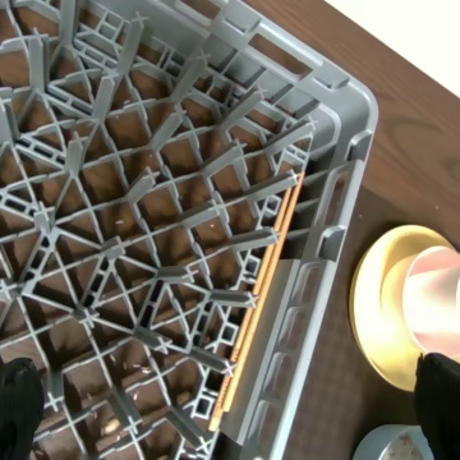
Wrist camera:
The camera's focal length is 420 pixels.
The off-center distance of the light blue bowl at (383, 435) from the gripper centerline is 167 mm to the right.
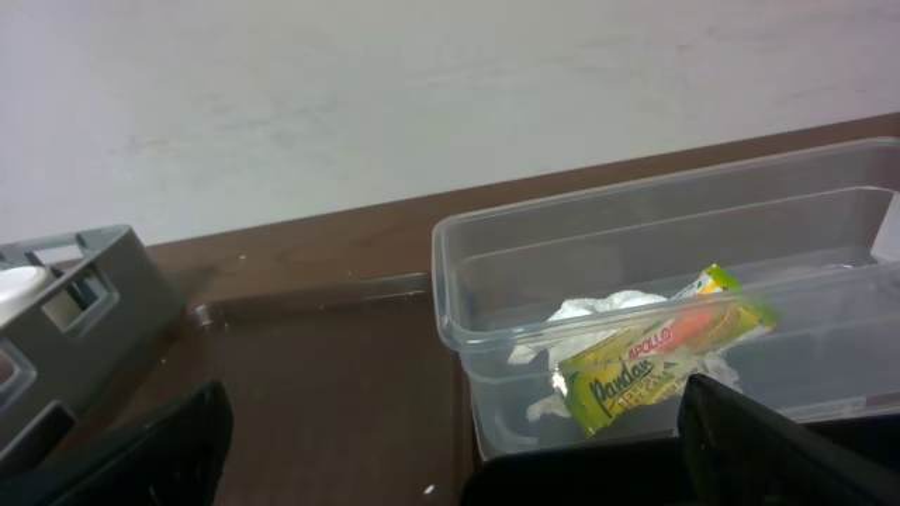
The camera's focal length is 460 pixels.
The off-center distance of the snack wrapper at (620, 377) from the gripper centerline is 99 mm to the right.
